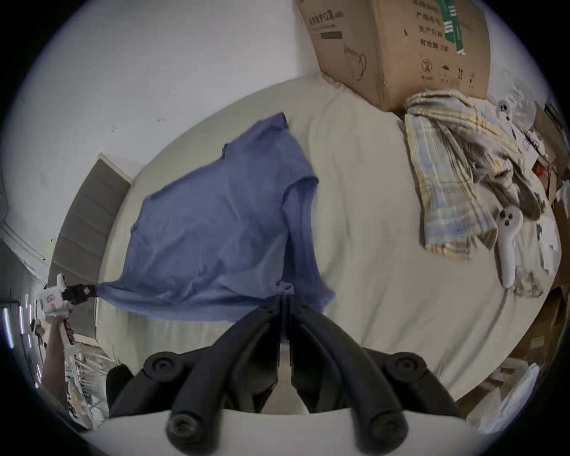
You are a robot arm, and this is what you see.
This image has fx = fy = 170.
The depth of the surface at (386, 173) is 24.3 centimetres.
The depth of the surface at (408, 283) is 16.8 centimetres.
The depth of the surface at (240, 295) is 22.9 centimetres.
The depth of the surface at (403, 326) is 14.7 centimetres.
